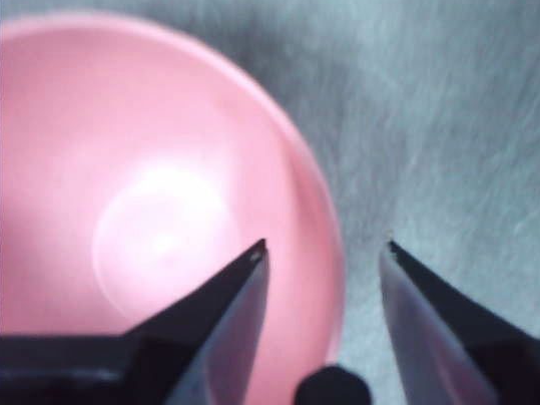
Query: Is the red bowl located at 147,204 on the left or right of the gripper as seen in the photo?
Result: left
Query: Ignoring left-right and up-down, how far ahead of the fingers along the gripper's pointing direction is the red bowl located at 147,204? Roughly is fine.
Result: about 0.06 m
